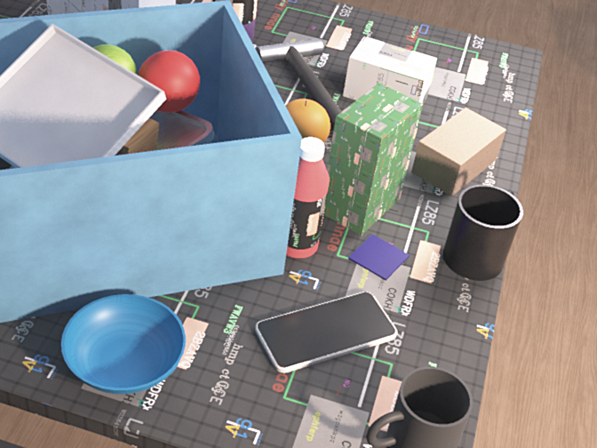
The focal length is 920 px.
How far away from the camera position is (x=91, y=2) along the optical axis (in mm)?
1354

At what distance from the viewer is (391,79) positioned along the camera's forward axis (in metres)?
1.422

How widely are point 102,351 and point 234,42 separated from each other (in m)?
0.433

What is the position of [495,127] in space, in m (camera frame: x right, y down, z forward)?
(0.287, -0.141, 1.356)

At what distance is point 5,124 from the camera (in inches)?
42.40

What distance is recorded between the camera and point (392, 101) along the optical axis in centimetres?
119.0

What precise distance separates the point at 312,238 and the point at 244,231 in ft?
0.385

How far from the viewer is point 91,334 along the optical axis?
105.8 cm

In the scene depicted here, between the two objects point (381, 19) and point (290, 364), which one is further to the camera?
point (381, 19)

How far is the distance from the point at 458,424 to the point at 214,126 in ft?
2.000

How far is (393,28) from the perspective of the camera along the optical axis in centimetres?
164.5

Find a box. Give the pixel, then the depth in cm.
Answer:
(370, 156), 115.8 cm

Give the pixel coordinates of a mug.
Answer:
(477, 240)

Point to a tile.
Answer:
(378, 257)

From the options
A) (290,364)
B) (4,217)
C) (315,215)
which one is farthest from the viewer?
(315,215)

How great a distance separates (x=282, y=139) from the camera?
1022 millimetres

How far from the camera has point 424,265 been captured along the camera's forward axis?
3.988 feet

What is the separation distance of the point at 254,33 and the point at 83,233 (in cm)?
67.9

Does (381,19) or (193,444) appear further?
(381,19)

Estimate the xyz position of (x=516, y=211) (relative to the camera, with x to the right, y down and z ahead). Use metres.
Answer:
(0.278, -0.016, 1.185)
